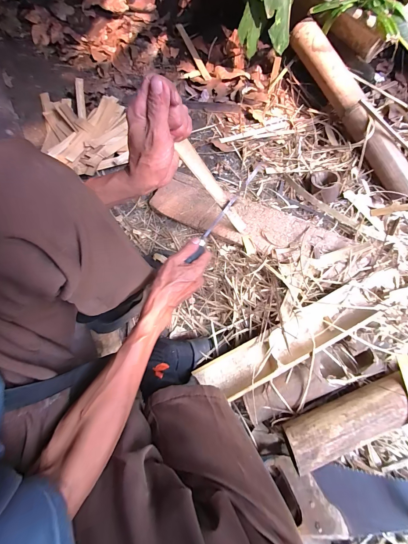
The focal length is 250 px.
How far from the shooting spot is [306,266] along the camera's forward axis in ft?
1.886

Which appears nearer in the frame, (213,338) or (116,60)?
(213,338)

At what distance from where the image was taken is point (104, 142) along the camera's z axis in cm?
70.2

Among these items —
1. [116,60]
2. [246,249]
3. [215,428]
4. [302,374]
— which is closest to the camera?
[215,428]

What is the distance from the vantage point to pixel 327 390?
0.540 meters

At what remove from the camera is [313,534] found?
0.490 m

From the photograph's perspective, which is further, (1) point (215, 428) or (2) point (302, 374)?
(2) point (302, 374)

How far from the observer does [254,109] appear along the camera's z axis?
0.731 metres

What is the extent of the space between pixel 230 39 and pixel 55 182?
1.043 m

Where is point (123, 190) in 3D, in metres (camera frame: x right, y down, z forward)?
(-0.102, -0.109, 0.321)

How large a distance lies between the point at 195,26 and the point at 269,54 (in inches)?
16.10

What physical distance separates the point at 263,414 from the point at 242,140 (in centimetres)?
69.5

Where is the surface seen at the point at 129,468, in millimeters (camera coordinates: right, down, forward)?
(-81, 213, 340)

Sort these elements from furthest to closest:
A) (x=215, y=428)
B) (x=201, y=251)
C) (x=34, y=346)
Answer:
(x=201, y=251) > (x=215, y=428) > (x=34, y=346)

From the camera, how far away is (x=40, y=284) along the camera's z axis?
210 millimetres

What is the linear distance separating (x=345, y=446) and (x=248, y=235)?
436 millimetres

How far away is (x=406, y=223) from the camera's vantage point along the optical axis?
0.622 metres

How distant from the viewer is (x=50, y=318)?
32.4 cm

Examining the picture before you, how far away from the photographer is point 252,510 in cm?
30.2

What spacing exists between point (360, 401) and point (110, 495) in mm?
428

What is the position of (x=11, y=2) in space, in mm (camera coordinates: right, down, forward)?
(-842, -1185, 989)

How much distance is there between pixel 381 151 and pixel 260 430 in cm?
72.0

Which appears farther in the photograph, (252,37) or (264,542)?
(252,37)
